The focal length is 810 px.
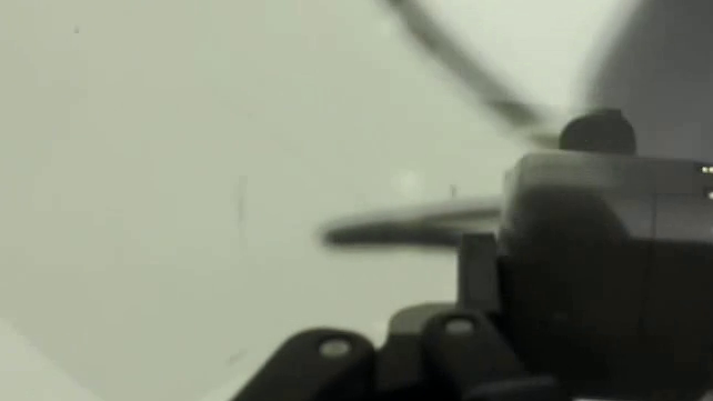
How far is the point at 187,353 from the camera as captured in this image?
27.8 cm

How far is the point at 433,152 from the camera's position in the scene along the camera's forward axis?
0.216 metres

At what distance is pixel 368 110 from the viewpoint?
21.9 centimetres

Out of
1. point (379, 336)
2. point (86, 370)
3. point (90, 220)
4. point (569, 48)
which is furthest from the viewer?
point (86, 370)

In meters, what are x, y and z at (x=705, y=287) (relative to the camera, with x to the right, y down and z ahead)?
(0.062, 0.015, 0.138)

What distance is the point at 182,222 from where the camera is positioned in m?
0.256

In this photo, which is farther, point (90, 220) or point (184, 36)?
point (90, 220)

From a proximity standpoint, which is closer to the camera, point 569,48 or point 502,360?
point 502,360

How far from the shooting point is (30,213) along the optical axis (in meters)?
0.277

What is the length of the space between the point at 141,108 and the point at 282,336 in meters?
0.081

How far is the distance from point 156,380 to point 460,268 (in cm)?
17.1

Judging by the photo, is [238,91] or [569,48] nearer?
[569,48]

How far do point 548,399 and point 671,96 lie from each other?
115 millimetres

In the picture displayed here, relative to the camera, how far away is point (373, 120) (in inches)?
8.62

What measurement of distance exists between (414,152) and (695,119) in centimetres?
7.3

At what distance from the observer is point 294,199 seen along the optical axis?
0.238m

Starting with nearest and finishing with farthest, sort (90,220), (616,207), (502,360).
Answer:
1. (502,360)
2. (616,207)
3. (90,220)

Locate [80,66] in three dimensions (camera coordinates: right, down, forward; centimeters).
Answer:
(-7.9, -3.9, 24.7)

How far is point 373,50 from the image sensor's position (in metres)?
0.211

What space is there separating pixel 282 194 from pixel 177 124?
0.036 metres

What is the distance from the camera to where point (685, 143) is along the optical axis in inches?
7.51

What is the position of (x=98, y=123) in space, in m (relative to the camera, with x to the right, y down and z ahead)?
(-0.075, -0.023, 0.253)

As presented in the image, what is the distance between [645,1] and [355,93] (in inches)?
3.09
